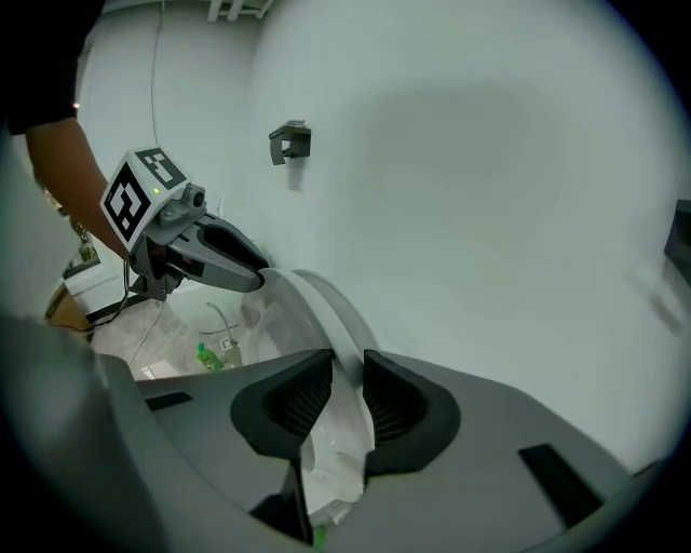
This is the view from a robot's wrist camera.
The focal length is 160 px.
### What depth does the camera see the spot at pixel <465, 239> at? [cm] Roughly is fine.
27

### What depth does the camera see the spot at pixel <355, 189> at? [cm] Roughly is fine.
43

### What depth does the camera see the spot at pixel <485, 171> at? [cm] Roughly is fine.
21

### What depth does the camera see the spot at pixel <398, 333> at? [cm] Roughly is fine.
47

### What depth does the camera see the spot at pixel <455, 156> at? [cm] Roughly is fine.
23

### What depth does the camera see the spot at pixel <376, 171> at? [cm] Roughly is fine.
37

